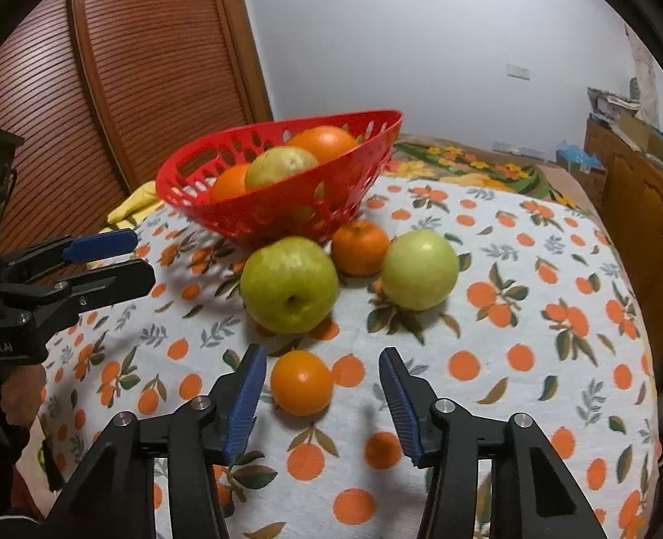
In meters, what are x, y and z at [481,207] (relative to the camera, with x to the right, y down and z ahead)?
(0.167, -0.071, 0.271)

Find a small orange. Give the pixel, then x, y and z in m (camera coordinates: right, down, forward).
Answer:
(301,382), at (-0.015, 0.056, 0.129)

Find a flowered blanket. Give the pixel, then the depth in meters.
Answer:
(464, 162), 1.008 meters

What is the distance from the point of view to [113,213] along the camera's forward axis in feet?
1.892

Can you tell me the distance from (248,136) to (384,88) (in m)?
1.866

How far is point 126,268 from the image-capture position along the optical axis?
10.4 cm

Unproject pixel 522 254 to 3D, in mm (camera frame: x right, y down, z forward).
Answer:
(174, -15, 208)

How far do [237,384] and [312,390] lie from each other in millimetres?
52

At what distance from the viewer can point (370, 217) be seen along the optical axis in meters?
0.282

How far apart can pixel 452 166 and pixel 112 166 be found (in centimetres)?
126.3

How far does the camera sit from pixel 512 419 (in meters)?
0.063

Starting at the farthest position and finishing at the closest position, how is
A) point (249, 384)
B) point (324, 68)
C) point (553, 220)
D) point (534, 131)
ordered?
point (324, 68) > point (534, 131) > point (553, 220) > point (249, 384)

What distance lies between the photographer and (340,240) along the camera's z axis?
0.680 ft

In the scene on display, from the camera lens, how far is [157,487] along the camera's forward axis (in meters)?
0.105

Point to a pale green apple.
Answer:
(419, 270)

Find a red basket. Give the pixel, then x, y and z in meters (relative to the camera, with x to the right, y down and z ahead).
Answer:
(285, 211), at (-0.031, -0.039, 0.180)

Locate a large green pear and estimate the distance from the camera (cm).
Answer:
(289, 285), 15.2 cm

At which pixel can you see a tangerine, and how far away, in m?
[360,248], 0.200 m

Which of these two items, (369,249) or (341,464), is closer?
(341,464)

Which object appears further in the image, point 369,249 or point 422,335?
point 369,249

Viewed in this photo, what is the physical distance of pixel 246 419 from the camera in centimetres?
8.1

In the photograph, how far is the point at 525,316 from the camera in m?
0.162

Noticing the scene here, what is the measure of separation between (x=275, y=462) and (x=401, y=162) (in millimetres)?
1131
